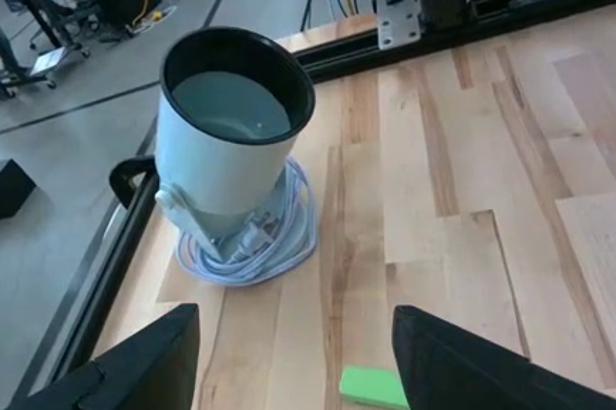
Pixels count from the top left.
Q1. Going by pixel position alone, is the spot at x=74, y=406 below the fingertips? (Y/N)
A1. Y.

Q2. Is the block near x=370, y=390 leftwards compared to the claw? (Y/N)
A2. N.

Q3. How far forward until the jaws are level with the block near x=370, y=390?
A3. I'd say 15.9cm.

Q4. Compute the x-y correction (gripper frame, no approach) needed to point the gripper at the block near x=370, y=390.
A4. Move 6.7cm to the right and 14.3cm down.

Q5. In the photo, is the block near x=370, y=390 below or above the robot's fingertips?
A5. In the photo, the block near x=370, y=390 is below the robot's fingertips.

